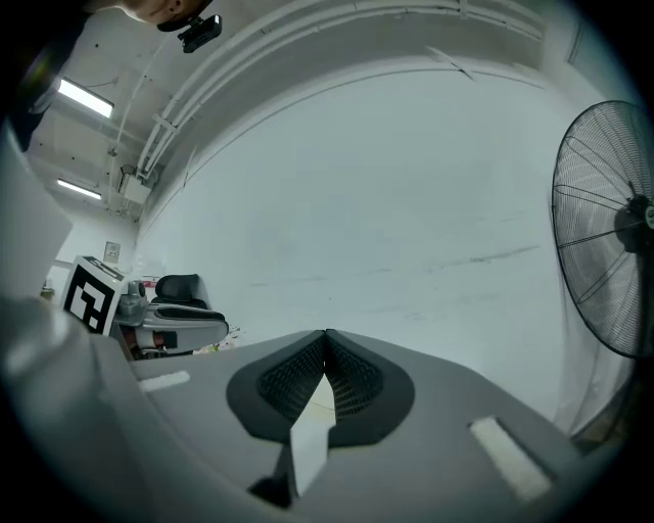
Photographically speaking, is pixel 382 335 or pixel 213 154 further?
pixel 213 154

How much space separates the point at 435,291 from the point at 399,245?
0.513 feet

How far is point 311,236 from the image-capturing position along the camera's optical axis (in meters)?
0.504

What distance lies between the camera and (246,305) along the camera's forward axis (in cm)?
55.9

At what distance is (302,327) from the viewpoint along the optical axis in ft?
1.515

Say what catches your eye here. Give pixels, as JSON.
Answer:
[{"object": "fan", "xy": [609, 225]}]

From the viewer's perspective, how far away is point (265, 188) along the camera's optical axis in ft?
2.065

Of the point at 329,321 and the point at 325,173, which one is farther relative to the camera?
the point at 325,173

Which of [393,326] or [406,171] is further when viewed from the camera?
[406,171]

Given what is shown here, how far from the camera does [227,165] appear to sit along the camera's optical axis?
0.826 metres

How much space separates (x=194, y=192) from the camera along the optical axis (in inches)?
38.50

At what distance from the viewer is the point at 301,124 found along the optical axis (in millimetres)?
636

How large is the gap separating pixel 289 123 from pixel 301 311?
0.936 m

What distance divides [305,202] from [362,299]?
381 mm

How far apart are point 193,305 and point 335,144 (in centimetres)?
98.8

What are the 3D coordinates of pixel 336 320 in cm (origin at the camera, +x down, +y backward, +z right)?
(18.4, -42.9, 2.7)

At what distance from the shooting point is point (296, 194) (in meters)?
0.556

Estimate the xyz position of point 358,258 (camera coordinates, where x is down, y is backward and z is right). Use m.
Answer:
(0.005, -0.436, 0.088)
